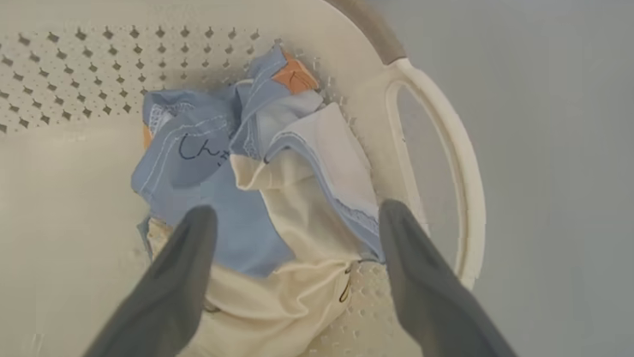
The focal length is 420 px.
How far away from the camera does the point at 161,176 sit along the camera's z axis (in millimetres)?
216

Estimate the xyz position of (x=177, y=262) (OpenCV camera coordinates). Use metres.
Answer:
(-0.028, 0.017, 0.085)

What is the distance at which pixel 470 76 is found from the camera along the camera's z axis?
1.408ft

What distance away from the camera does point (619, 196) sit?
45.1cm

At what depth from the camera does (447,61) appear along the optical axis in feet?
1.392

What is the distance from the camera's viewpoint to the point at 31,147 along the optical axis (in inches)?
10.22

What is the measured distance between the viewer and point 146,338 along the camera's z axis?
70 millimetres

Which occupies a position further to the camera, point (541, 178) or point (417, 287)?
point (541, 178)

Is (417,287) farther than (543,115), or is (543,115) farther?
(543,115)

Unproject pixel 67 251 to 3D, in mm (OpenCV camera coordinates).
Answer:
(-161, 48, 269)

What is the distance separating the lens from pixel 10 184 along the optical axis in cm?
26.2

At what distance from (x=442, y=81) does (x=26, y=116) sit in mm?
346

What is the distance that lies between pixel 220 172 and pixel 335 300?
104 millimetres

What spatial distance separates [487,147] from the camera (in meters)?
0.413

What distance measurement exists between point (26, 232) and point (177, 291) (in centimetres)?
24.4

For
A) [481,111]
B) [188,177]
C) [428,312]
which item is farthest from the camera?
[481,111]

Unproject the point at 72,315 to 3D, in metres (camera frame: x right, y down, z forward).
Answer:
(-0.154, 0.087, 0.263)

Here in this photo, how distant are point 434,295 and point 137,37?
200 mm

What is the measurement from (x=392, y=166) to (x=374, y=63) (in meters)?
0.052

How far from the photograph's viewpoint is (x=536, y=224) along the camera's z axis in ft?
1.345

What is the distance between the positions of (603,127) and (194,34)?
458 millimetres

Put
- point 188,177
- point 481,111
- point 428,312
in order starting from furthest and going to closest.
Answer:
point 481,111, point 188,177, point 428,312

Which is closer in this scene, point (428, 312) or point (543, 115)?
point (428, 312)
